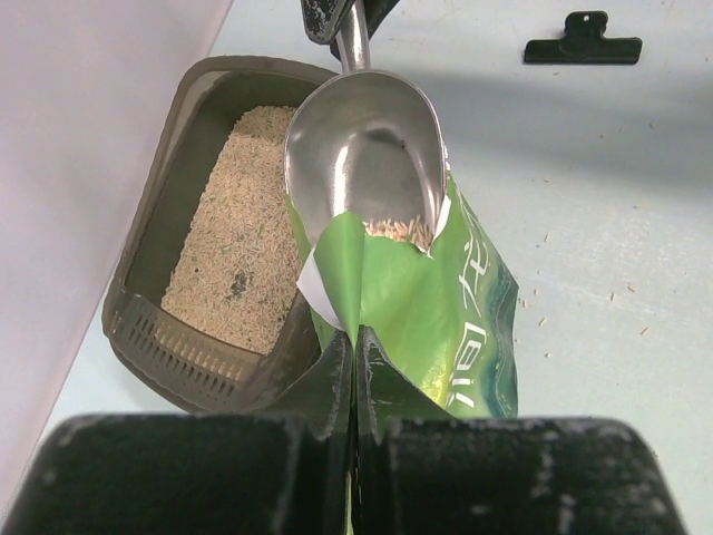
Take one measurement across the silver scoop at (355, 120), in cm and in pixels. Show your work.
Real size: about 6.8 cm
Endpoints: (289, 126), (435, 114)
Size in the image = sqrt((435 - 289)^2 + (126 - 114)^2) = 146 px
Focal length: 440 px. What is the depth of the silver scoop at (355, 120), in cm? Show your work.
Depth = focal length * real size / size in the image = 440 * 6.8 / 146 = 20.5 cm
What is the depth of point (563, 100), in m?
0.417
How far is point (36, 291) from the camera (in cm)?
51.8
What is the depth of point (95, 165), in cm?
53.3
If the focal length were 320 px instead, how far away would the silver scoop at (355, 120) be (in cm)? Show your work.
Depth = focal length * real size / size in the image = 320 * 6.8 / 146 = 14.9 cm
